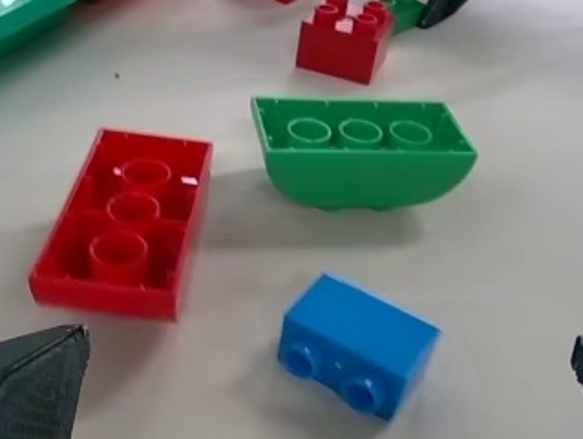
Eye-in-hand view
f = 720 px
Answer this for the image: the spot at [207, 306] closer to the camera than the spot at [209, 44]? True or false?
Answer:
True
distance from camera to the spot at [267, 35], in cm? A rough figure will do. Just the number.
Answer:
32
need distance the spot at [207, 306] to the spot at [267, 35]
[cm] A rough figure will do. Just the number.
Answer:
17
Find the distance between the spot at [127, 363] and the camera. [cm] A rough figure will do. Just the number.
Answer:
16
